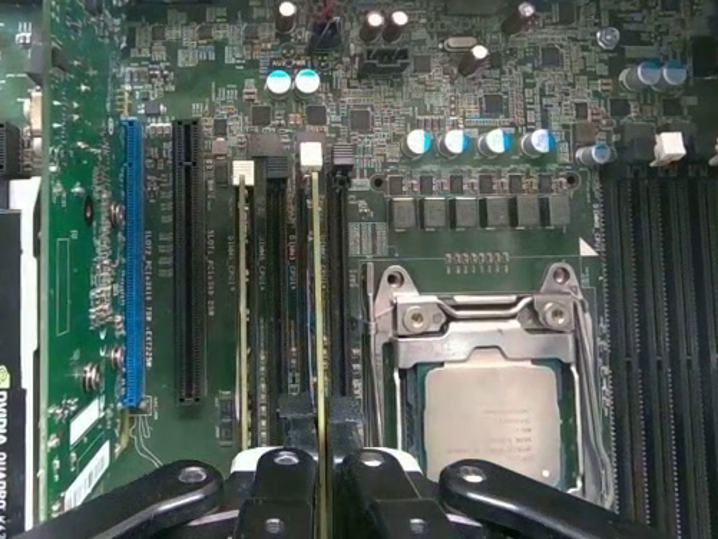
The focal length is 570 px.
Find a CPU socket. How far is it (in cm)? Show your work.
Position in the image: (492, 402)
Edges: (376, 387), (597, 383)
Apparent span = √((597 - 376)² + (387 - 383)²) = 221 px
Real span ≈ 7.4 cm
Depth = focal length × real span / apparent span = 570 × 7.4 / 221 = 19.1 cm
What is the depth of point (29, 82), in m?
0.19
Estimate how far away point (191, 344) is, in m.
0.18
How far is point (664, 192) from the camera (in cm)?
19.2
